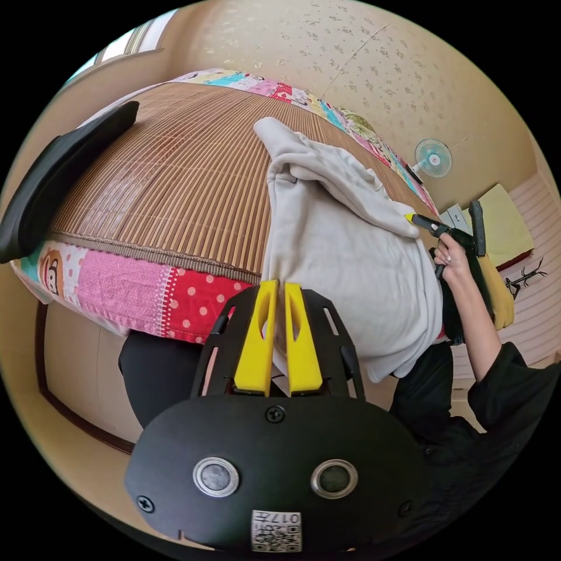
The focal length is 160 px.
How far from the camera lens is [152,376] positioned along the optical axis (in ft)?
0.655

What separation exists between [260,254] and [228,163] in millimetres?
254

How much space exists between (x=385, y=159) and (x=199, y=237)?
1.750 metres

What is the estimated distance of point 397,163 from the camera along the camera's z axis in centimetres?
127.0

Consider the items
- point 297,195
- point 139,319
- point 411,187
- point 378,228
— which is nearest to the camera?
point 139,319

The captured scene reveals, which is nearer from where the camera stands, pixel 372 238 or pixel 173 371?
pixel 173 371

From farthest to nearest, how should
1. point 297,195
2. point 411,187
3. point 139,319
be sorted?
point 411,187, point 297,195, point 139,319

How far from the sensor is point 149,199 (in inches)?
8.86

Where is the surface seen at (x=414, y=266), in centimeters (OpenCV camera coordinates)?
(45.6, -6.9, 46.4)

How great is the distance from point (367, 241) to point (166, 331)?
1.540 feet

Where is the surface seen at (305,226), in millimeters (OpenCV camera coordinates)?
(43, -116, 306)

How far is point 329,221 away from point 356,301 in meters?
0.182

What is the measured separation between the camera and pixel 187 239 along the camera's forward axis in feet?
0.769

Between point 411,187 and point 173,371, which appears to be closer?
point 173,371

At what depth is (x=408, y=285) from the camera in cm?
41.4

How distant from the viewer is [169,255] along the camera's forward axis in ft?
0.722

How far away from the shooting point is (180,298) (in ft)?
0.715

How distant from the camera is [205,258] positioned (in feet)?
0.777

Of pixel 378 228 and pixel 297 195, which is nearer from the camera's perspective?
pixel 297 195

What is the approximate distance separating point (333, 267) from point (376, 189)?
1.658 feet

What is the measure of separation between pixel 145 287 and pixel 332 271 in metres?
0.324

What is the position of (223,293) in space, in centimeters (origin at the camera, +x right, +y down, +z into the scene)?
(-9.0, 1.1, 24.0)

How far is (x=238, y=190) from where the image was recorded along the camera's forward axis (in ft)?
0.974
